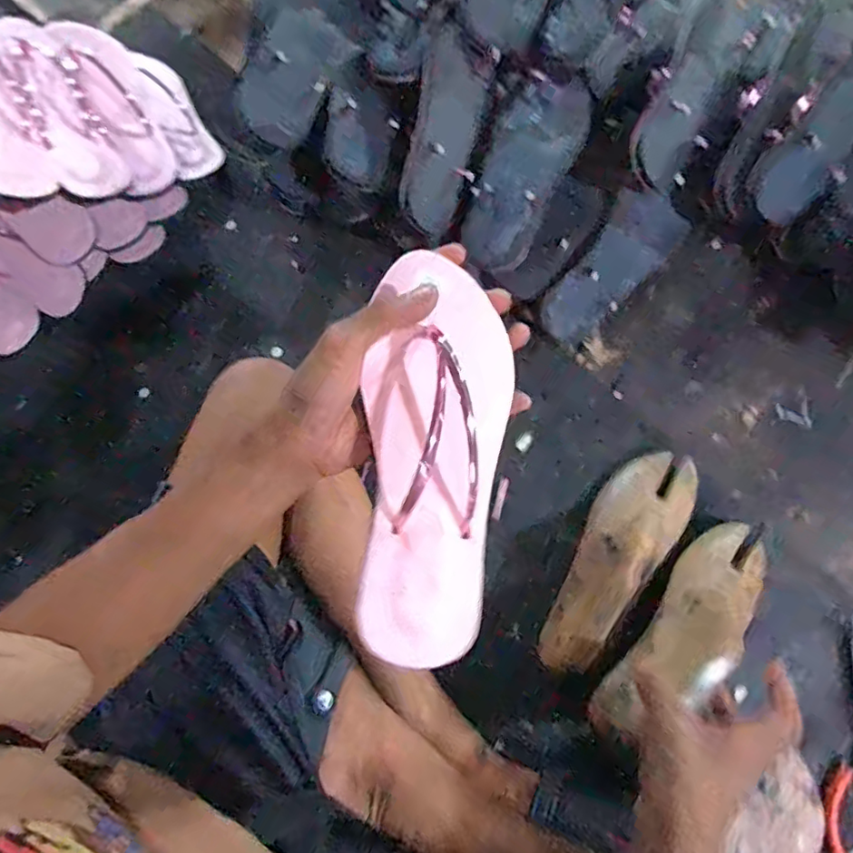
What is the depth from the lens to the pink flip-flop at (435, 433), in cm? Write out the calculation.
Edge pixels: (454, 262), (393, 665)
Actual size across the view ≈ 24.6 cm
Size in the image = √((454 − 393)² + (665 − 262)²) = 408 px
Focal length ≈ 570 px
Distance from the camera = focal length × actual size / size in the image = 570 × 24.6 / 408 = 34.4 cm
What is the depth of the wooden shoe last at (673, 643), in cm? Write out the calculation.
Edge pixels: (757, 533), (625, 742)
Actual size across the view ≈ 20.8 cm
Size in the image = √((757 − 625)² + (742 − 533)²) = 247 px
Distance from the camera = focal length × actual size / size in the image = 570 × 20.8 / 247 = 48.0 cm
